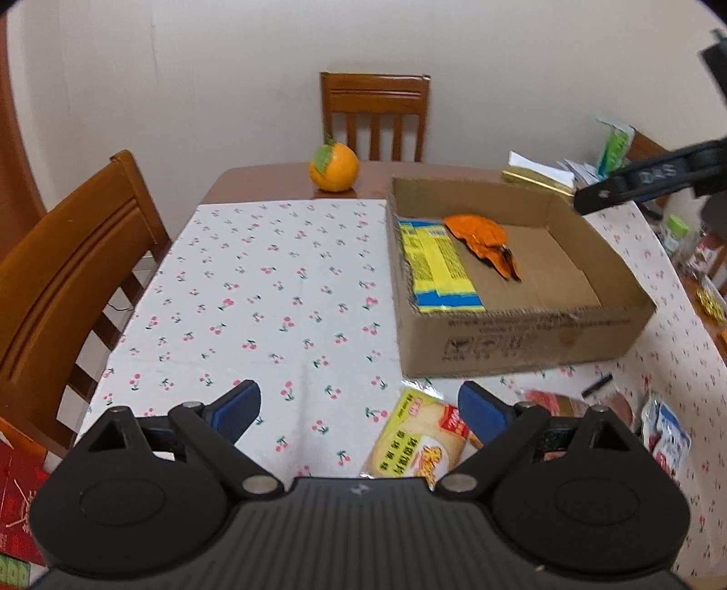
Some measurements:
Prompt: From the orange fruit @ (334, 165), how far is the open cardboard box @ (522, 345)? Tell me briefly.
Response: The distance is about 377 millimetres.

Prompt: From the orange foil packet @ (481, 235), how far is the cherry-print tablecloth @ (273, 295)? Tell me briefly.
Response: The distance is about 247 millimetres.

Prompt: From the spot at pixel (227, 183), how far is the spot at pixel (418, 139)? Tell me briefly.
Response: The distance is about 814 millimetres.

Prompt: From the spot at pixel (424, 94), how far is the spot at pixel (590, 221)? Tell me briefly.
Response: The distance is about 806 millimetres.

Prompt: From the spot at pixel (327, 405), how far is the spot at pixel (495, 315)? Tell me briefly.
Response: The distance is about 144 millimetres.

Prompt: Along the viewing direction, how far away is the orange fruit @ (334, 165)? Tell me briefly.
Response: I'd estimate 482 millimetres.

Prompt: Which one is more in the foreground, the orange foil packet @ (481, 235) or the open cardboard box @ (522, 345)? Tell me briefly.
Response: I'd say the open cardboard box.

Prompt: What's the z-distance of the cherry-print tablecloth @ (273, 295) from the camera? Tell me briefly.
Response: About 345 millimetres from the camera.

